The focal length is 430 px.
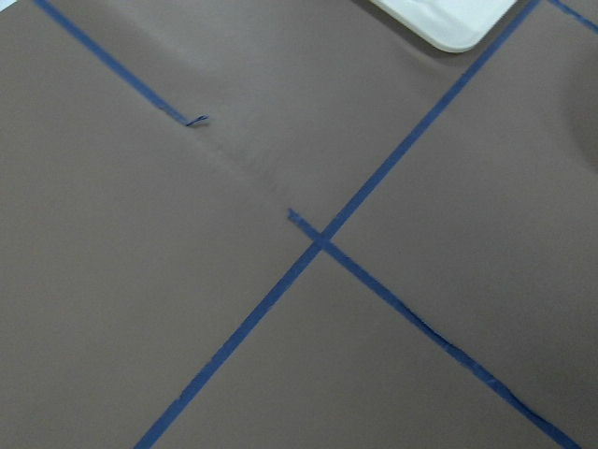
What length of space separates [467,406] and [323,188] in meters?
0.21

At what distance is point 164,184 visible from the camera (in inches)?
15.08

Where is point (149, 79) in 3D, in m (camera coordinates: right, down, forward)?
(-0.144, -0.142, 0.418)

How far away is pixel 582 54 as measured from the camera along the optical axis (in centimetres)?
47.2

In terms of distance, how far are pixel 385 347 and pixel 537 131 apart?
10.59 inches

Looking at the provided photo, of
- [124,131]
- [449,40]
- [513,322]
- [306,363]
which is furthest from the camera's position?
[449,40]

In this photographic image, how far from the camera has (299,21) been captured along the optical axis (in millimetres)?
455

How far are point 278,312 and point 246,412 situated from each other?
0.08 m

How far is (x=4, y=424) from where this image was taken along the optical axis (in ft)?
1.03

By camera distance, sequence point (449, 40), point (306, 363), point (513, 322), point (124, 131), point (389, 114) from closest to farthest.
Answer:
point (306, 363), point (513, 322), point (124, 131), point (389, 114), point (449, 40)

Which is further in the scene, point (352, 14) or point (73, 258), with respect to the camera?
point (352, 14)

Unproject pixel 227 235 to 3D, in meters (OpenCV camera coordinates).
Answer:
(-0.062, 0.007, 0.373)

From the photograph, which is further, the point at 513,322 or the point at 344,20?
the point at 344,20

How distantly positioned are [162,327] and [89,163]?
16.1cm

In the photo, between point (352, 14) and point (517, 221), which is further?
point (352, 14)

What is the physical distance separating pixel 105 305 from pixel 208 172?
0.14 m

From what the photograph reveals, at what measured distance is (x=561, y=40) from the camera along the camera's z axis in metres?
0.48

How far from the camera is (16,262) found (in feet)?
1.15

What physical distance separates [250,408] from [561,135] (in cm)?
39.1

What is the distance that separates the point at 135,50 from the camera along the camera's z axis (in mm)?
427

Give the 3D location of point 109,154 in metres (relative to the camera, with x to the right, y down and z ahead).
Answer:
(-0.169, -0.065, 0.388)

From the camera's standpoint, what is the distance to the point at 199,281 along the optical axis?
35.8cm

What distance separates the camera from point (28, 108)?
39.6 cm
